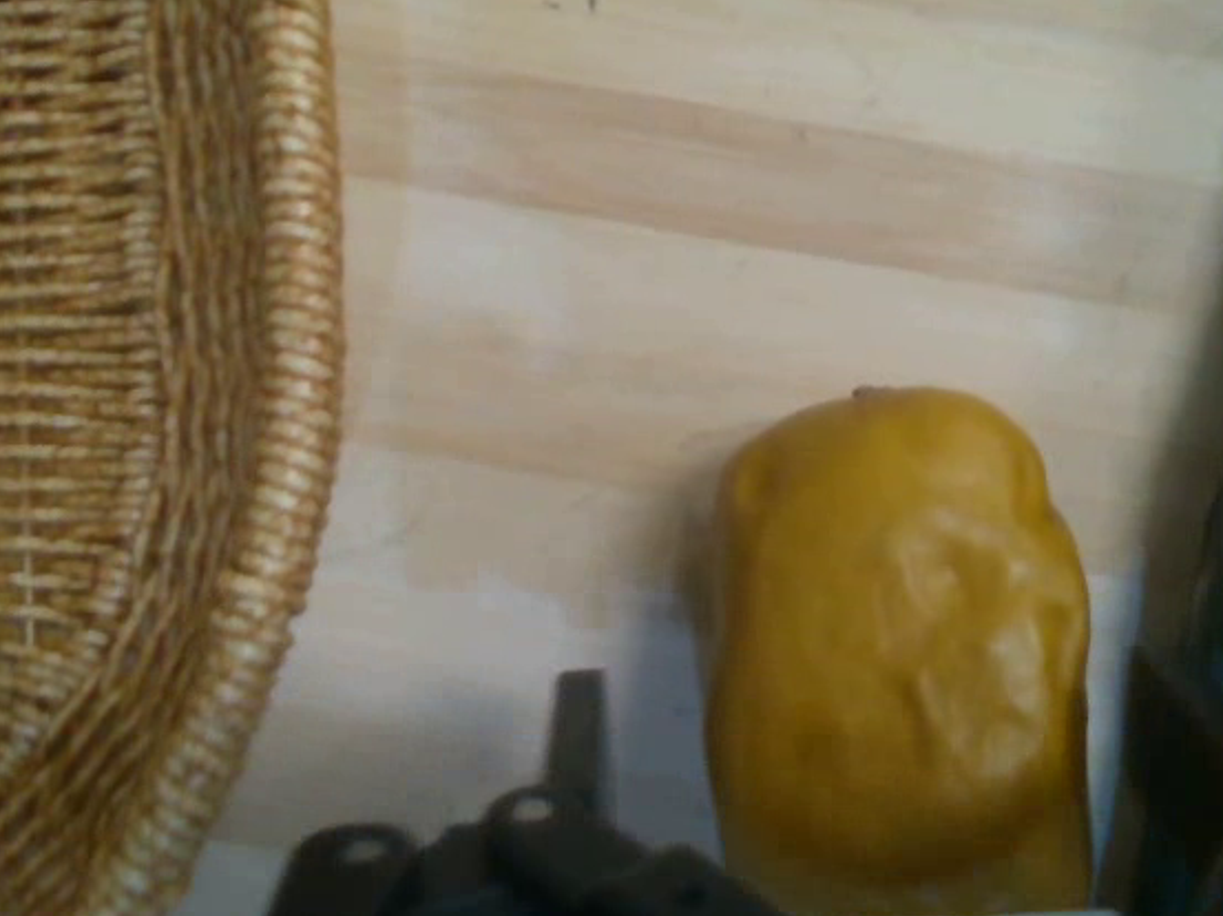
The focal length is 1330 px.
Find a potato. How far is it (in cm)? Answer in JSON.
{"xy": [907, 644], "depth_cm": 18.6}
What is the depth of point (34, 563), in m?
0.232
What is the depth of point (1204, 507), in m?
0.237
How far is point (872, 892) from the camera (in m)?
0.185
